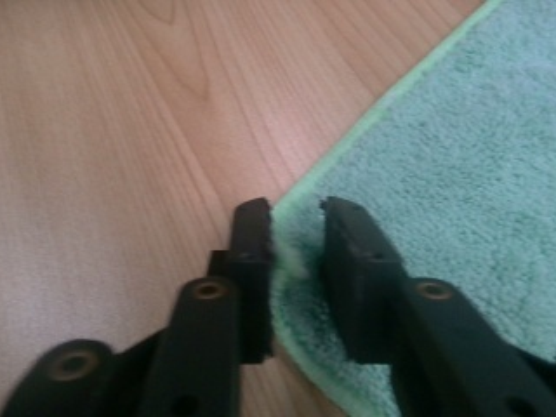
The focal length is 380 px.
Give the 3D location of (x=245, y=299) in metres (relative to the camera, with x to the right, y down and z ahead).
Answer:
(-0.006, 0.018, 0.075)

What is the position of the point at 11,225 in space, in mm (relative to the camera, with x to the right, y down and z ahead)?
(-85, 5, 116)

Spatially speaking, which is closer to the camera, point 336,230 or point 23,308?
point 336,230

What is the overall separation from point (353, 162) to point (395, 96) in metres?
0.032

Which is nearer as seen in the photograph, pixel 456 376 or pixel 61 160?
pixel 456 376

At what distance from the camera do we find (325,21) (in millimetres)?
152

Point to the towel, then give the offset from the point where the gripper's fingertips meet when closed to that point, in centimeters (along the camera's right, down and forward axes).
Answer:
(504, 148), offset (7.4, -2.9, 2.0)

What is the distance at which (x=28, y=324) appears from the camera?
0.105 meters

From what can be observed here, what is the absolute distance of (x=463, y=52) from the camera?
0.484ft

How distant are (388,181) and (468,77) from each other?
2.19 inches

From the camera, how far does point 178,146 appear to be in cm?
12.9

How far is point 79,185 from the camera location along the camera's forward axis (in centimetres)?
12.2

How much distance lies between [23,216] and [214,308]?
8.9 cm

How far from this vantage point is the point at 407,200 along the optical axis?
124 millimetres

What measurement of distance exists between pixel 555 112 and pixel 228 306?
0.460 ft

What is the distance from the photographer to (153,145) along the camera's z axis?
0.128 metres

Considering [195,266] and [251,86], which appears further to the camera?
[251,86]

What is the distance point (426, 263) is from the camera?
0.382 feet
